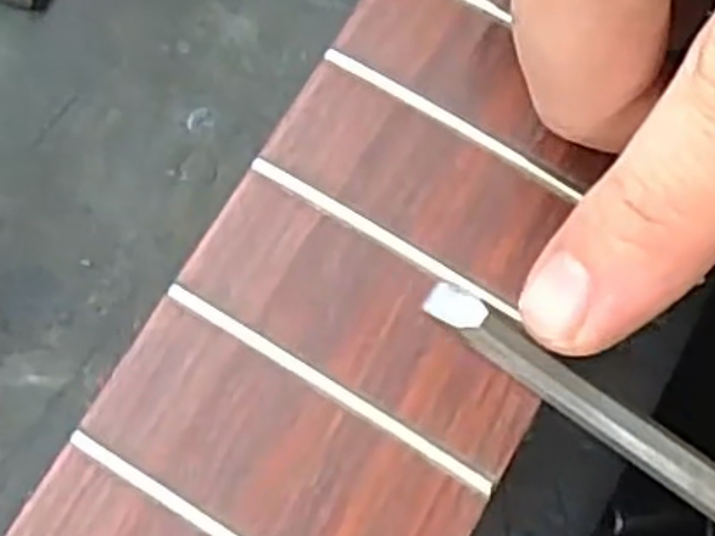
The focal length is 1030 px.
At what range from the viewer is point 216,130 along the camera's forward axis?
245mm

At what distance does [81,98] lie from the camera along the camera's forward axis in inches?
9.57

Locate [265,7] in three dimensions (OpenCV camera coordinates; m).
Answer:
(-0.023, -0.065, 0.254)

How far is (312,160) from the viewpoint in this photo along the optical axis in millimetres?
172

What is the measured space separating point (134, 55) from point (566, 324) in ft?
0.458

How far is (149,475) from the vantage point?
15.5 centimetres

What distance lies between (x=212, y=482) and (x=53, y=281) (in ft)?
0.306

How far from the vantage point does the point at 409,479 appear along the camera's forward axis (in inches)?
6.32

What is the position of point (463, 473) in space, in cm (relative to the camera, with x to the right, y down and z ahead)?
(1.6, 3.1, 16.2)

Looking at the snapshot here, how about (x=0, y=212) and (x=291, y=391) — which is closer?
(x=291, y=391)

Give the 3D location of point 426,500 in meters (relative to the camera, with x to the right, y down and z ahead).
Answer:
(0.010, 0.035, 0.160)

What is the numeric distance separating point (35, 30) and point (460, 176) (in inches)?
5.04

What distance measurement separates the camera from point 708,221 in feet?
0.467

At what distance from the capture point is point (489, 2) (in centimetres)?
18.2

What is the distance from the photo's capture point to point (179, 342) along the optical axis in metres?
0.162

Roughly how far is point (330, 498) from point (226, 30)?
13.6 cm

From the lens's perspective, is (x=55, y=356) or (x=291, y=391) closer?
(x=291, y=391)

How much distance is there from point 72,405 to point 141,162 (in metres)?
0.059

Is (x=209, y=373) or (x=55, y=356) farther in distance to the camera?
(x=55, y=356)

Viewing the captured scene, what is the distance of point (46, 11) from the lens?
0.810ft

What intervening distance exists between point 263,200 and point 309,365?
0.028 m
